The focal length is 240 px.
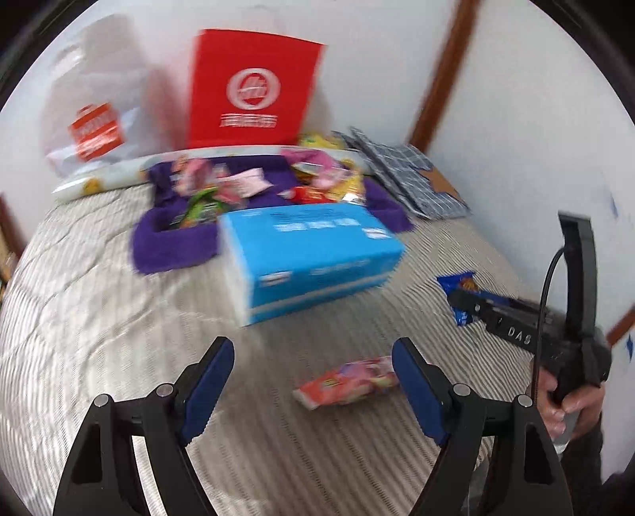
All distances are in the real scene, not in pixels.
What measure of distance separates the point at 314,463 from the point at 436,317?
19.7 centimetres

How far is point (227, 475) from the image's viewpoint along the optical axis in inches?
4.13

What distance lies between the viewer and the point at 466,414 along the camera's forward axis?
57 millimetres

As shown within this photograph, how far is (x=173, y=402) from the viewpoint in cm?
6.4

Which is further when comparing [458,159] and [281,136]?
[458,159]

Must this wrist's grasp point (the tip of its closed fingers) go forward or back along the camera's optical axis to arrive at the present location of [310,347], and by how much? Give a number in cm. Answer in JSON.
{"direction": "forward", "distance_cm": 6.0}

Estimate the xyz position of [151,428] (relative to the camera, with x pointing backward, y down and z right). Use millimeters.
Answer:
(-49, 45, -48)

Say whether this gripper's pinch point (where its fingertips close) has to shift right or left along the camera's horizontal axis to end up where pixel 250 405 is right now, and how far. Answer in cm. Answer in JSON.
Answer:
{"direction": "left", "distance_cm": 4.2}

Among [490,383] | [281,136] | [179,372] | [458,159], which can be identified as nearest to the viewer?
[179,372]

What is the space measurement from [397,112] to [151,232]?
2.441 ft

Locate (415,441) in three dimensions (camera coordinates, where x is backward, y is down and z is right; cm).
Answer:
(-14.3, 12.6, 7.8)

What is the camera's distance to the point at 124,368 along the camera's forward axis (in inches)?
5.21

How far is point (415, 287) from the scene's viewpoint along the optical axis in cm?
27.4

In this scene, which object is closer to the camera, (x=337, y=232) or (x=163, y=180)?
(x=337, y=232)

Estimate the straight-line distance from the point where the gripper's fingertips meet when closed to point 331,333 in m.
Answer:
0.077

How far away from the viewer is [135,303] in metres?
0.174

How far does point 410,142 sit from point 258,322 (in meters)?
0.792

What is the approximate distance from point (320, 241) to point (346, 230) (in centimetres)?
3.4

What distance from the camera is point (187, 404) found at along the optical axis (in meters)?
0.064

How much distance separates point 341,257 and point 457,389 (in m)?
0.134

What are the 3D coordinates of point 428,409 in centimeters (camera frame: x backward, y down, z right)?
(-7.0, 4.7, 4.0)

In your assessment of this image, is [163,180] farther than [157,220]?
Yes

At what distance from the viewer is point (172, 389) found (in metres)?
0.067

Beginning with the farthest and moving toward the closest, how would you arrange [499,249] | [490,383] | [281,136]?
1. [499,249]
2. [281,136]
3. [490,383]

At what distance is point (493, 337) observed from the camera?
0.243 meters

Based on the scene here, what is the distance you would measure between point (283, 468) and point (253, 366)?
0.079 metres

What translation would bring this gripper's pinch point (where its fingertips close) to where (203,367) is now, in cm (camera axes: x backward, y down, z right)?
(4.7, 0.1, -4.2)
